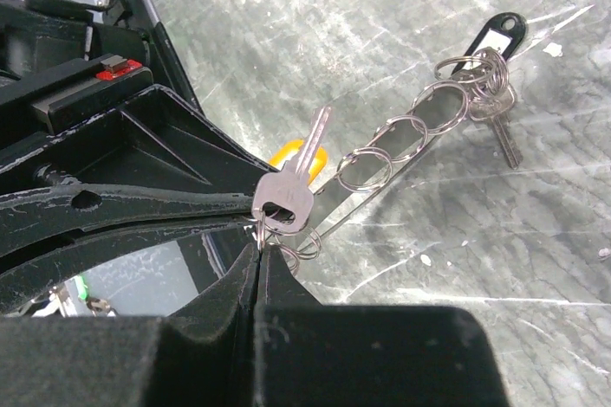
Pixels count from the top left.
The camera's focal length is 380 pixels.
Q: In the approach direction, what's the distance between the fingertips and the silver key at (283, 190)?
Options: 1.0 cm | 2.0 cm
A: 2.0 cm
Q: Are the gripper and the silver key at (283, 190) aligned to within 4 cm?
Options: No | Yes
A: Yes
